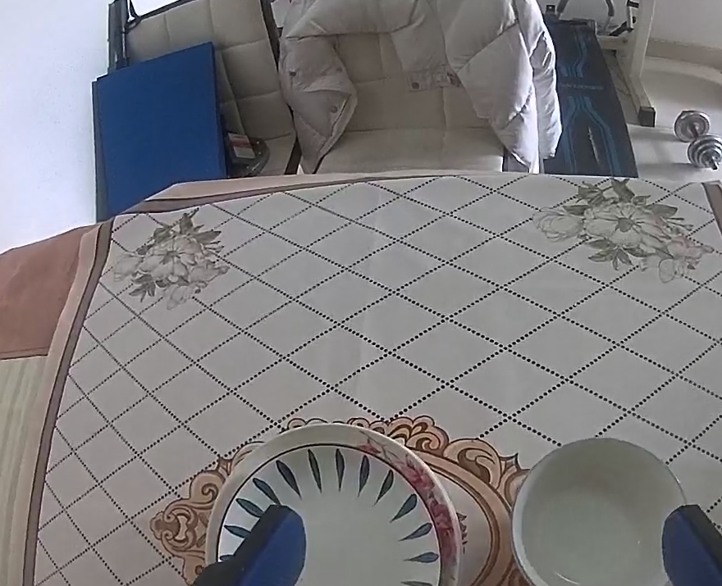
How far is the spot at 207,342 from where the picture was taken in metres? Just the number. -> 0.530
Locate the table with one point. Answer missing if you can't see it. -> 396,270
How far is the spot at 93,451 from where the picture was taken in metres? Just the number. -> 0.493
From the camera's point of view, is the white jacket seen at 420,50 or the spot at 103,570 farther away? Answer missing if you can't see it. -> white jacket seen at 420,50
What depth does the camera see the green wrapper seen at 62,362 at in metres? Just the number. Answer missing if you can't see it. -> missing
